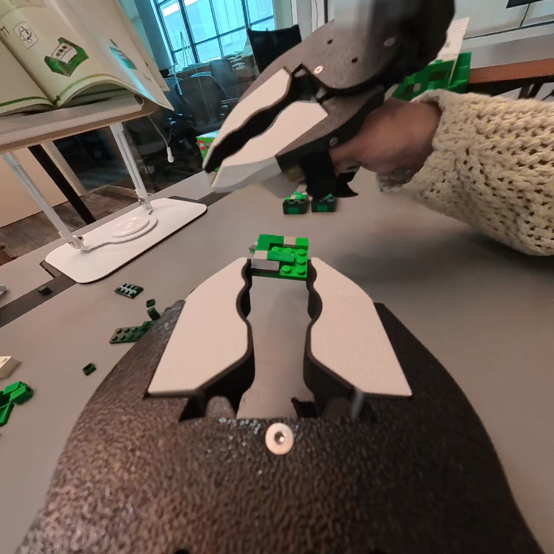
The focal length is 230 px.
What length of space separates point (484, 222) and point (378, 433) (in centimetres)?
24.2

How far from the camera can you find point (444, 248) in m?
0.25

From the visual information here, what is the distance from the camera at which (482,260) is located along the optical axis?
0.746 feet

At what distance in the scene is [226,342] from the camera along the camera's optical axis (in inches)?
3.00

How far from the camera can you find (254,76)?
11.627 ft

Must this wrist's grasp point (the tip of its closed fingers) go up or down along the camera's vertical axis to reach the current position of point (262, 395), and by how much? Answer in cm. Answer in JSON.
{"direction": "down", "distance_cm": 9.3}

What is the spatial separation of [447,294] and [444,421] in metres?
0.18

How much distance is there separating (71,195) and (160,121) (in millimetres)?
2124

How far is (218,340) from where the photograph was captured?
7.7 cm

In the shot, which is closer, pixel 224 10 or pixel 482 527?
pixel 482 527

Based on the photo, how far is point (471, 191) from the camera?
19.0cm

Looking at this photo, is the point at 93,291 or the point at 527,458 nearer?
the point at 527,458

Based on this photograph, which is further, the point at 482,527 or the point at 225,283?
the point at 225,283

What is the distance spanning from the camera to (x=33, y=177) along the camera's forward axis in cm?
263.8

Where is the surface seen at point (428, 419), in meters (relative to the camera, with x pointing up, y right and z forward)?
(-0.035, 0.037, 0.057)

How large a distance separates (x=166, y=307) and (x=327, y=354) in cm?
20.2

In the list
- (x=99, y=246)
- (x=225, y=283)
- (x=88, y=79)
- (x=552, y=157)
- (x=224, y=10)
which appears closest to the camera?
(x=225, y=283)

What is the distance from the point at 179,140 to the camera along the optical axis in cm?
307.3

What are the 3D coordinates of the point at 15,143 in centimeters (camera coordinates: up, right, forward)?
(14.0, -27.5, 24.4)

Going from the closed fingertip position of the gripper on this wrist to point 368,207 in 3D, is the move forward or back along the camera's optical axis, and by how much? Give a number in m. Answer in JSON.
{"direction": "forward", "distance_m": 0.196}

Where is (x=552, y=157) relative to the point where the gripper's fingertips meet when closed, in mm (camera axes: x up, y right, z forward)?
(73, 188, 15)

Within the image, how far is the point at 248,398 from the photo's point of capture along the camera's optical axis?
0.16 m

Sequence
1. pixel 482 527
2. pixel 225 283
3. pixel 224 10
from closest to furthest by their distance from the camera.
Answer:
pixel 482 527, pixel 225 283, pixel 224 10

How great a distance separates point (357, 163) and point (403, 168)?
0.134 feet

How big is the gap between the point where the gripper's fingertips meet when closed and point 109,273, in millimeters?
276

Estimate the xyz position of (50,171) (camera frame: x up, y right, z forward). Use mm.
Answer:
(496, -1066, 1096)

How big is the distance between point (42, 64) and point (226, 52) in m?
5.80
